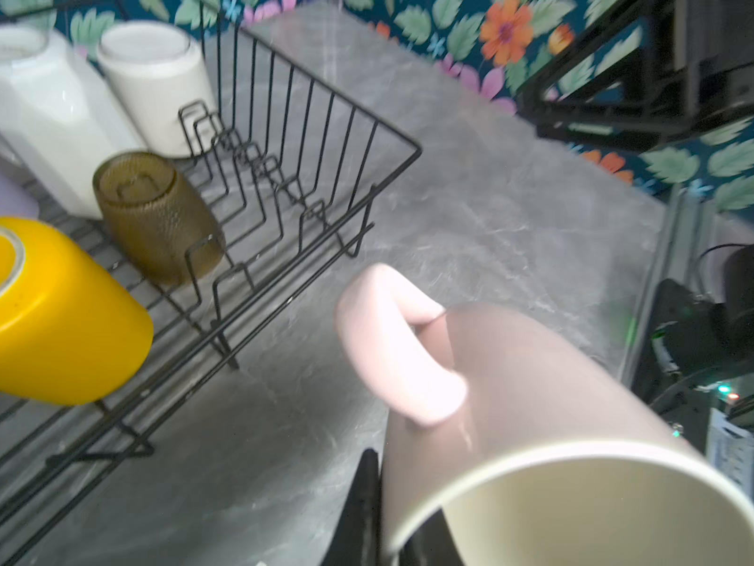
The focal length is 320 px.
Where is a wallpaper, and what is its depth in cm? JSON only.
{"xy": [486, 42], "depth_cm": 53.2}
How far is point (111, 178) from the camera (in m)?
0.215
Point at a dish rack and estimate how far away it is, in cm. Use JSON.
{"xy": [304, 156], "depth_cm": 40.2}
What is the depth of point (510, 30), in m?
0.504
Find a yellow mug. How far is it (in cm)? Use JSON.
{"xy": [56, 328], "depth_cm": 17.2}
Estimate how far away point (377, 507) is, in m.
0.076
